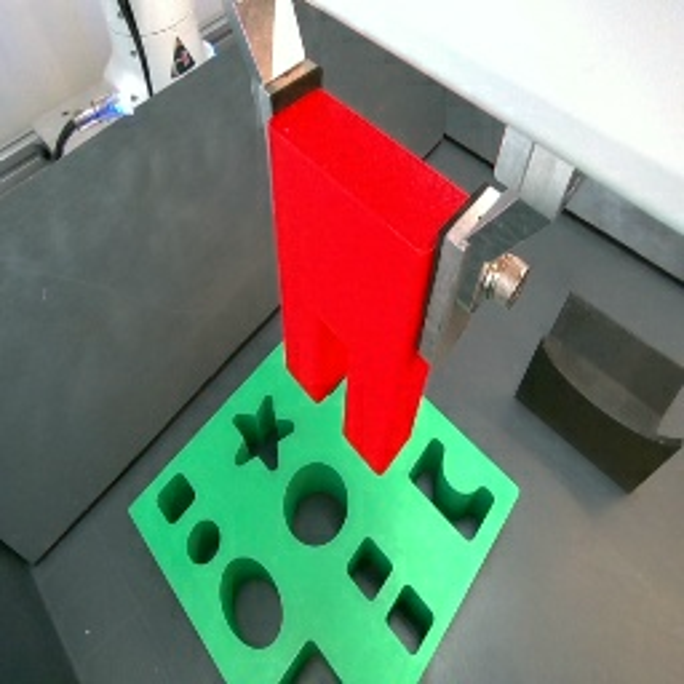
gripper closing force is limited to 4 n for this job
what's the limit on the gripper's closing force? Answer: the closing force is limited to 4 n.
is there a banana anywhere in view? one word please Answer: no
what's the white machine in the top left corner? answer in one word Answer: robot
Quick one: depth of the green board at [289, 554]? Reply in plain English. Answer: The green board at [289, 554] lies at roughly 12.6 in from the camera.
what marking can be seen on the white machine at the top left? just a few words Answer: a dark triangular warning symbol
